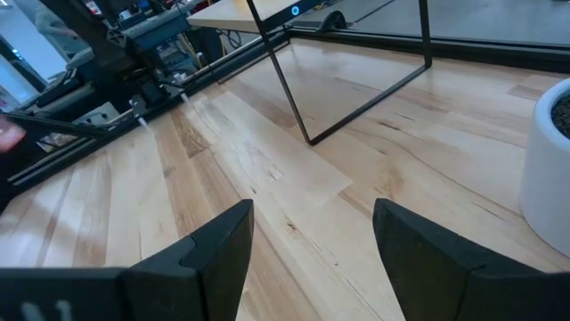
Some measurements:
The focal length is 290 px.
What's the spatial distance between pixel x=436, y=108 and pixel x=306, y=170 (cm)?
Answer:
My estimate is 15.7 centimeters.
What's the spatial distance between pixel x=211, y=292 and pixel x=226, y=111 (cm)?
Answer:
My estimate is 48.7 centimeters.
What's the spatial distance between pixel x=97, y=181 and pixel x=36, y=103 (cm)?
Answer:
My estimate is 79.5 centimeters.
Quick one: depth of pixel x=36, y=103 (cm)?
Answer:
102.6 centimeters, roughly.
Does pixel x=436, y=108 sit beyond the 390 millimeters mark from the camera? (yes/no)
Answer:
no
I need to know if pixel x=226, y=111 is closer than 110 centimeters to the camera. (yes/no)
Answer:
yes
